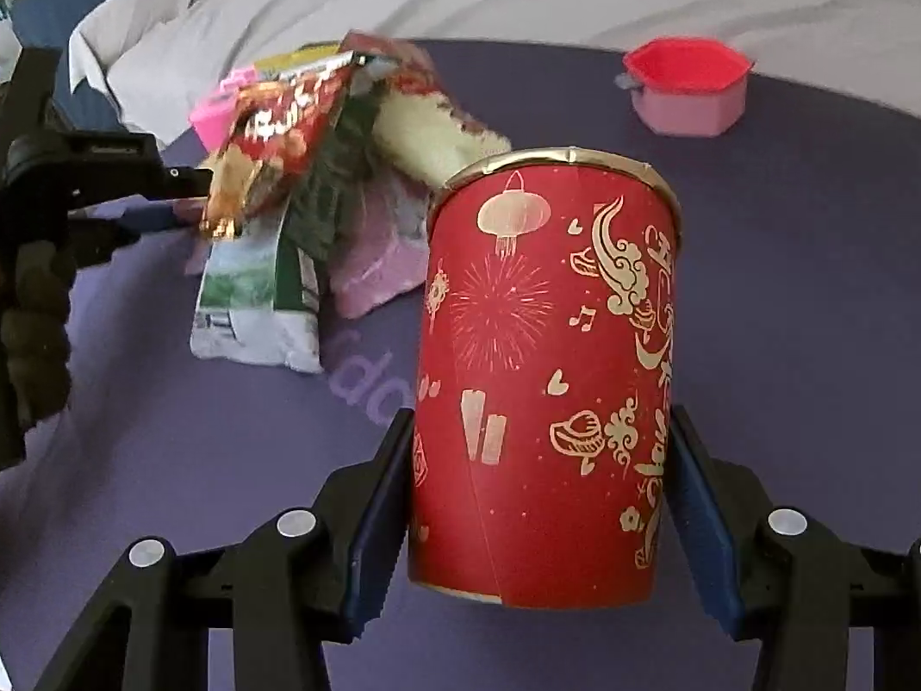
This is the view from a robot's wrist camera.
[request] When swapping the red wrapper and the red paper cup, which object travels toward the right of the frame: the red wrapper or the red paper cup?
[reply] the red wrapper
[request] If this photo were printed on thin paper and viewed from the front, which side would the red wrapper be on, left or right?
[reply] left
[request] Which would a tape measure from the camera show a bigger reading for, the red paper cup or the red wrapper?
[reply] the red wrapper
